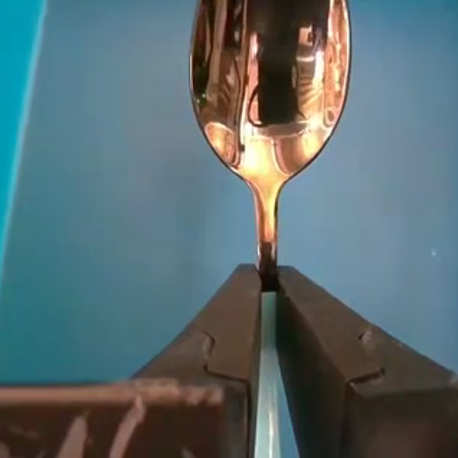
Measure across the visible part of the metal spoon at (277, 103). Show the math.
Actual span: about 3.2 cm
Opposite edges: (193, 103), (344, 103)
Apparent span = 344 - 193 = 151 px
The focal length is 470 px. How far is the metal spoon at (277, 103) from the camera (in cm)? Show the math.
Distance from the camera = focal length * actual span / apparent span = 470 * 3.2 / 151 = 10.0 cm
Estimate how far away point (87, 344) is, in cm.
14.1
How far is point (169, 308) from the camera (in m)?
0.145
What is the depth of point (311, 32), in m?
0.095
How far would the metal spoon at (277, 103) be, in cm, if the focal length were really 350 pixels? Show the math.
Distance from the camera = focal length * actual span / apparent span = 350 * 3.2 / 151 = 7.4 cm
